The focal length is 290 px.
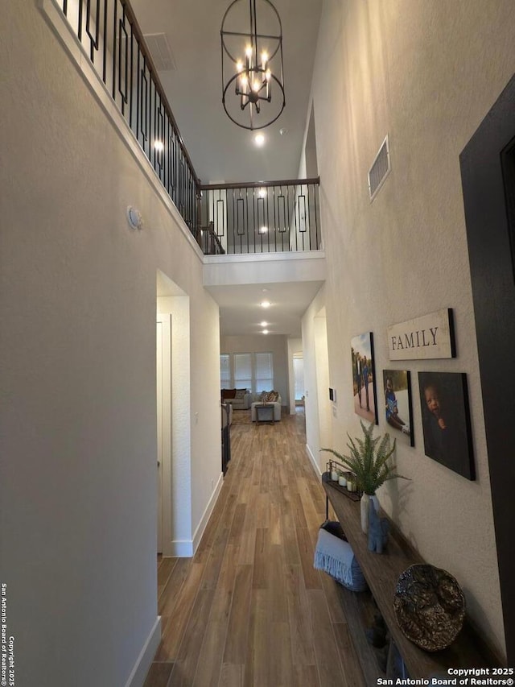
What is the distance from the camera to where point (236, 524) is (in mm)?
3342

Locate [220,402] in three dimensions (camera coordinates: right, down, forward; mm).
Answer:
(-612, 961, 4727)

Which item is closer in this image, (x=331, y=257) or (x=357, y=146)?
(x=357, y=146)

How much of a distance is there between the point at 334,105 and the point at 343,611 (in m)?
4.31

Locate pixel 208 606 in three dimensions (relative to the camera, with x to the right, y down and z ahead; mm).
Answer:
(-369, 1991, 2193)

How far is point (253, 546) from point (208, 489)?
0.91 meters

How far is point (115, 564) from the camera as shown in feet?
4.67

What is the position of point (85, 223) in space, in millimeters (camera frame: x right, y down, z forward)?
(-763, -533, 1284)

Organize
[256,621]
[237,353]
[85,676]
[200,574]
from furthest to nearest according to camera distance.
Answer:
[237,353]
[200,574]
[256,621]
[85,676]

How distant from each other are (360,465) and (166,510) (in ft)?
6.84

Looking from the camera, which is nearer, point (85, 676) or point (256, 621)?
point (85, 676)

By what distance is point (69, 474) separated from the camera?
3.69ft

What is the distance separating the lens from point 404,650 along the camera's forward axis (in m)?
1.03

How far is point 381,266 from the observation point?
182cm

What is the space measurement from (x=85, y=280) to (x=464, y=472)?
5.66ft

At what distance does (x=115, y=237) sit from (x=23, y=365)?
884mm

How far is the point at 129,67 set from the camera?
3889mm

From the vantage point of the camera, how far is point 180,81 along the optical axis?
4.22 metres

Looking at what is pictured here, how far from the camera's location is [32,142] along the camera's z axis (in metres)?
0.99

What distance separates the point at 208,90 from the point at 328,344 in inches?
168

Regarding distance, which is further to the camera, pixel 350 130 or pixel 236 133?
pixel 236 133

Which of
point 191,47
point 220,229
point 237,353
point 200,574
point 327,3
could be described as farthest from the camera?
point 237,353

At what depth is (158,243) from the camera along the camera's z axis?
7.07 feet
